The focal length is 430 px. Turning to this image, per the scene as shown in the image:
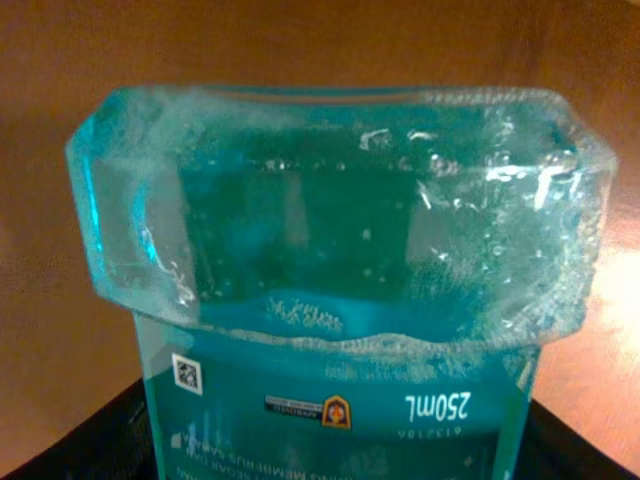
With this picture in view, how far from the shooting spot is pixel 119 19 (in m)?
0.20

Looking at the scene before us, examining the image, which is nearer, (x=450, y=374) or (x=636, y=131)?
(x=450, y=374)

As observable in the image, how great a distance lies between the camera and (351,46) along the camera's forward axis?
201 mm

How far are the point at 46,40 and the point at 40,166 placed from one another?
59 millimetres

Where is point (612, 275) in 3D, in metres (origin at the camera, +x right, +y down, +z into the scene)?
(0.137, 0.017, 0.201)

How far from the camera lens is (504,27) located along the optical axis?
19.8 cm

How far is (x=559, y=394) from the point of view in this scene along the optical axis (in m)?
0.20

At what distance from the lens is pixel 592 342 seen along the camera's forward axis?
7.96 inches

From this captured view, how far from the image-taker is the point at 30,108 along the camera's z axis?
0.670ft

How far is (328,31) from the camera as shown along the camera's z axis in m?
0.20

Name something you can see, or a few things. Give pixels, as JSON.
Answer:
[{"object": "teal bottle", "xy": [339, 267]}]

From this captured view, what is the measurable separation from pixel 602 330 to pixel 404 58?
15.8 centimetres

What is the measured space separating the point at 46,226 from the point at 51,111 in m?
0.06

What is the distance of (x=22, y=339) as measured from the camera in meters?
0.21

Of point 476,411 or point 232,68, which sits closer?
point 476,411

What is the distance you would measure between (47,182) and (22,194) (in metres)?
0.01

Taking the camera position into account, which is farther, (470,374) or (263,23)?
(263,23)

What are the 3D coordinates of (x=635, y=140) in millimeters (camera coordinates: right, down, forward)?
(147, -46, 199)
